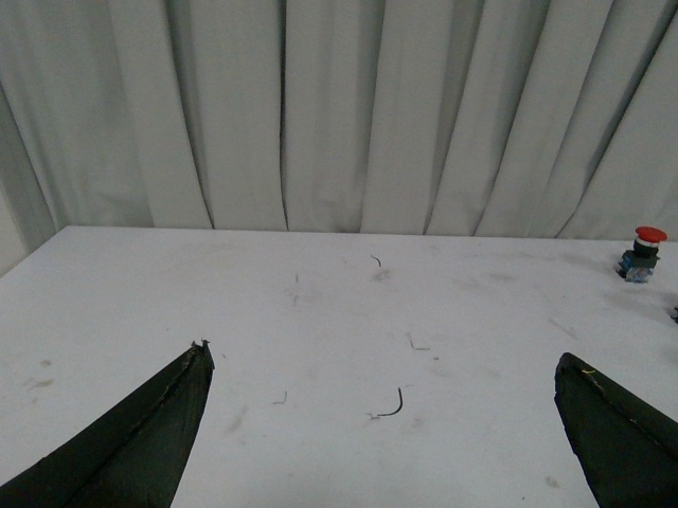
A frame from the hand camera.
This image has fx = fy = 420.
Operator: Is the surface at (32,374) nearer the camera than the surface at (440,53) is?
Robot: yes
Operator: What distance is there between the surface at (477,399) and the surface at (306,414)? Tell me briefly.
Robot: As the crow flies, the surface at (477,399) to the surface at (306,414) is 6.6 inches.
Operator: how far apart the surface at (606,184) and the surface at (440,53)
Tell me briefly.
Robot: The surface at (606,184) and the surface at (440,53) sit about 13.4 inches from each other.
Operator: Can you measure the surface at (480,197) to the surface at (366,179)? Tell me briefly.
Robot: From the surface at (480,197) to the surface at (366,179) it is 7.3 inches.
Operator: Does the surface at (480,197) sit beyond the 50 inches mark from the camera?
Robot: no
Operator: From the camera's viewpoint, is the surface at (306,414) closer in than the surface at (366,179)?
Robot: yes
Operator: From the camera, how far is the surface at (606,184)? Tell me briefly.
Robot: In camera coordinates, the surface at (606,184) has a depth of 25.3 inches.
